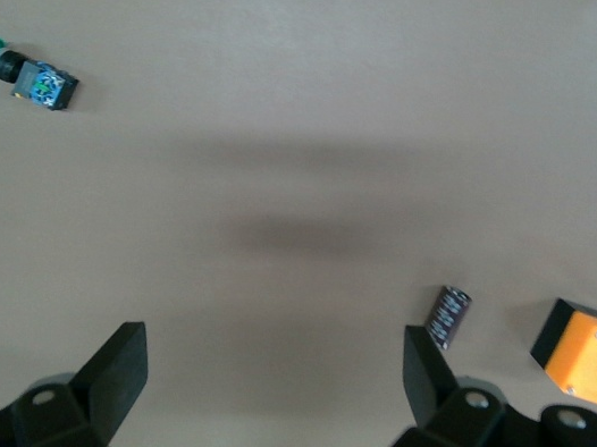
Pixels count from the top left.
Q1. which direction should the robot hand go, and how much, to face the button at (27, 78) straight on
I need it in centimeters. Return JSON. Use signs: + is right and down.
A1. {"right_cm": -24, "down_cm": -12}

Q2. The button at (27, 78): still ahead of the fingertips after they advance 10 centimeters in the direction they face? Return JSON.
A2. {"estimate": true}

